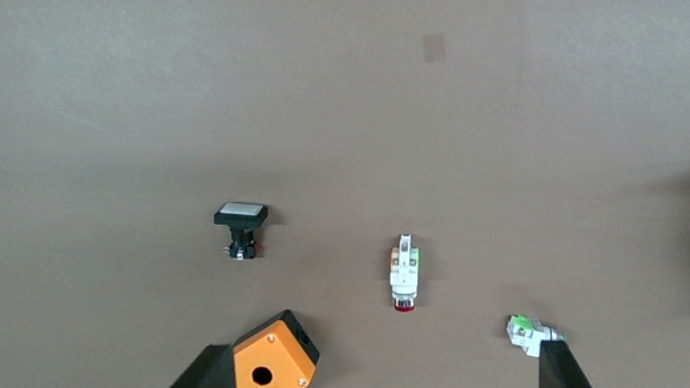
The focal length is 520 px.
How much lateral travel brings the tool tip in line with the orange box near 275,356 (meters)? 0.144m left
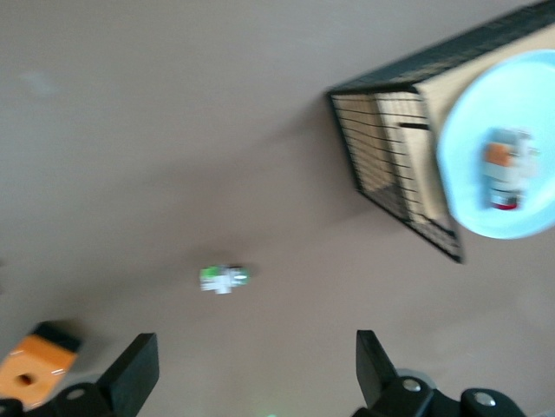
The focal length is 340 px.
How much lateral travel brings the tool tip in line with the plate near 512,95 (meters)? 0.239m right
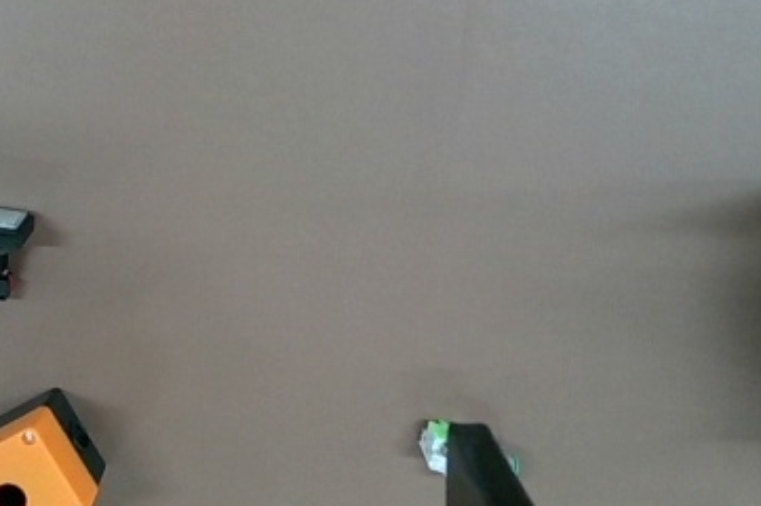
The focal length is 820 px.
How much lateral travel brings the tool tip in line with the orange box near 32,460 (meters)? 0.132m left
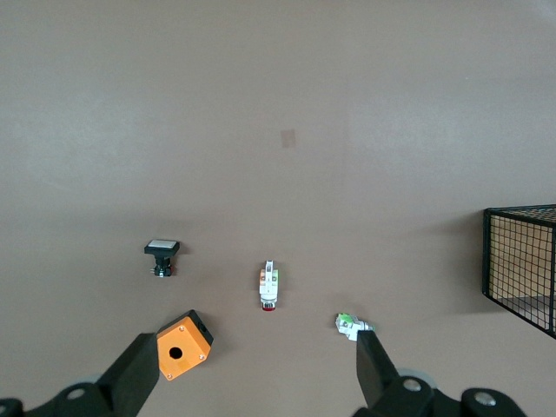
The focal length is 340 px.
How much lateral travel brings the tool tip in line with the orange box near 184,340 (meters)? 0.144m left
